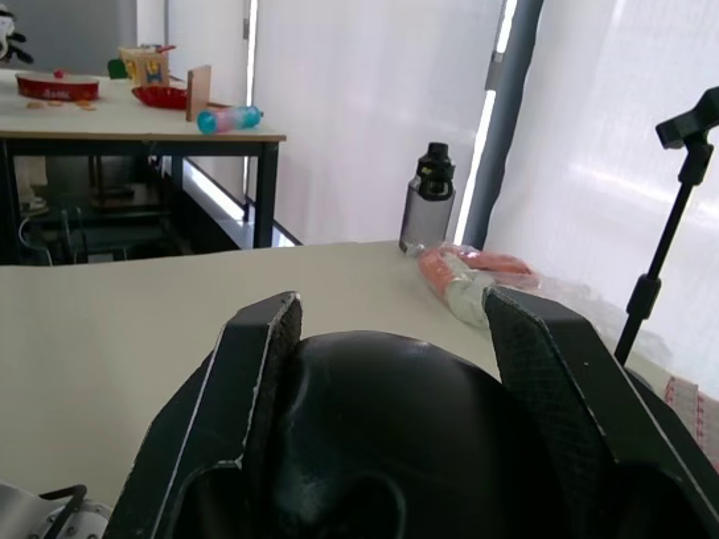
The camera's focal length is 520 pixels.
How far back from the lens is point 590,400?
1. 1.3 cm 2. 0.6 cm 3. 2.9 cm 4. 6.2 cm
4. 6.2 cm
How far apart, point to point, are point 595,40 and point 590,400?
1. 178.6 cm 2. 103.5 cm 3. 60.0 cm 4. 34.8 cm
2. 103.5 cm
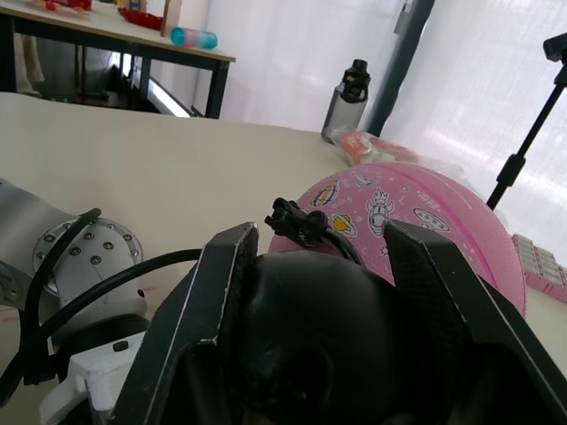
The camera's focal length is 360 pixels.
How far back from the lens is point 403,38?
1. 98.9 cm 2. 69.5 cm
1. 98.9 cm
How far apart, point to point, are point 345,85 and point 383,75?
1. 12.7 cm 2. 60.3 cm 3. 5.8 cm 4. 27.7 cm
4. 27.7 cm
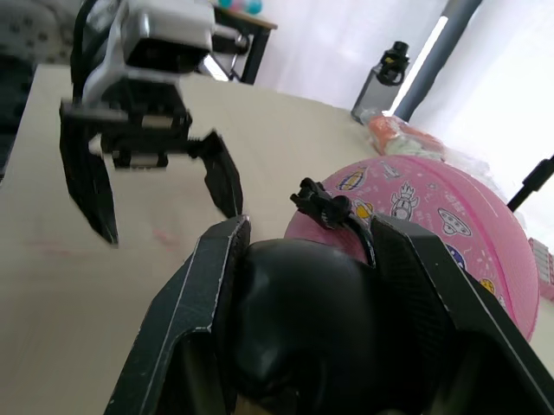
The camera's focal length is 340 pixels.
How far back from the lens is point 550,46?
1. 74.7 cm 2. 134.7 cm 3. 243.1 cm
1. 74.7 cm
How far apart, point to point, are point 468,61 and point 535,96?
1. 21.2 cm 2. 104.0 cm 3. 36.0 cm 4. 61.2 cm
1. 21.2 cm
